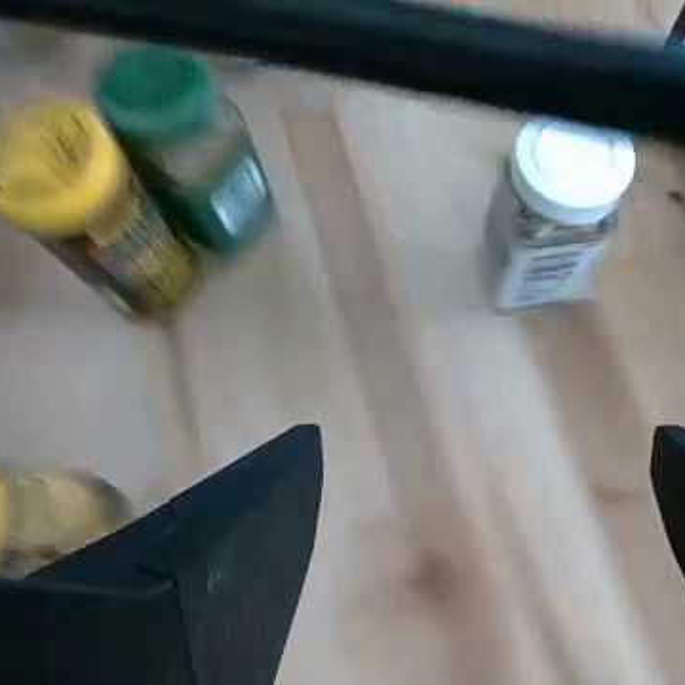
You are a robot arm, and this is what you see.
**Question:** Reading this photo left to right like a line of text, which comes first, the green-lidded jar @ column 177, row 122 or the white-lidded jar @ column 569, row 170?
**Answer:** the green-lidded jar

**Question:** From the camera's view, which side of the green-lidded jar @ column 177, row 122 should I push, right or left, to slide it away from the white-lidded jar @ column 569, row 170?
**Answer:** right

